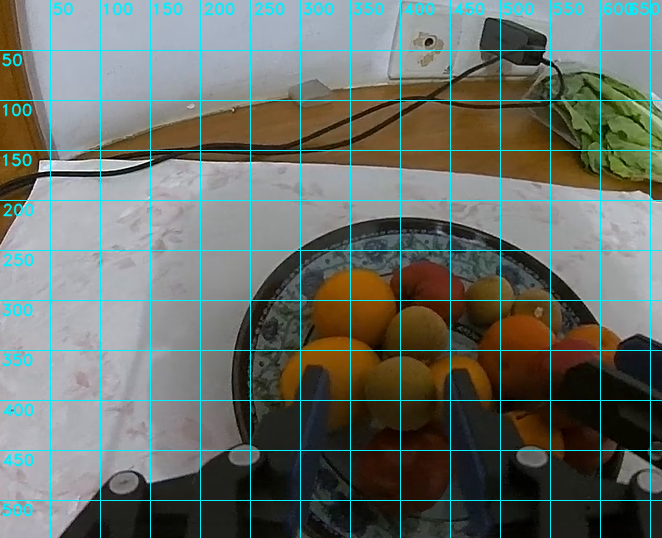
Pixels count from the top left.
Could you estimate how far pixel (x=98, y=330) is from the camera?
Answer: 17.1cm, roughly.
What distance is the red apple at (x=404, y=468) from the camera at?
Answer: That's 11.5cm.
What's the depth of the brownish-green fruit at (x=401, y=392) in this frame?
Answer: The brownish-green fruit at (x=401, y=392) sits about 11.8cm away.
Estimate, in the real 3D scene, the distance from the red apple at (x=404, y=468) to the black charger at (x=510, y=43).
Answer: About 42.2cm, straight-line.
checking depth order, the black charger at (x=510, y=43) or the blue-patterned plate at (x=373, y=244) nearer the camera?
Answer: It looks like the blue-patterned plate is nearer.
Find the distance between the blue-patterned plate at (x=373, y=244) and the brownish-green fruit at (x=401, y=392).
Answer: Around 10.0cm, point to point.
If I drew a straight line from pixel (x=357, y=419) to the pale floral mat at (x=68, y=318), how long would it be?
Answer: roughly 14.9cm
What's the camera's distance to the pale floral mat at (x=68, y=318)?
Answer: Looks like 17.3cm.
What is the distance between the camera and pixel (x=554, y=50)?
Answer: I'd estimate 46.2cm.
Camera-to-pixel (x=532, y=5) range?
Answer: Close to 38.9cm.
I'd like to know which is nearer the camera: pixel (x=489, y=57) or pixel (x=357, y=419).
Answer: Closer: pixel (x=357, y=419)
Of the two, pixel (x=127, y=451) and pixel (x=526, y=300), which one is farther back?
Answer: Pixel (x=526, y=300) is further away.
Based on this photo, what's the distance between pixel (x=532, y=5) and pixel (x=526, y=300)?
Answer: I get 44.3cm.
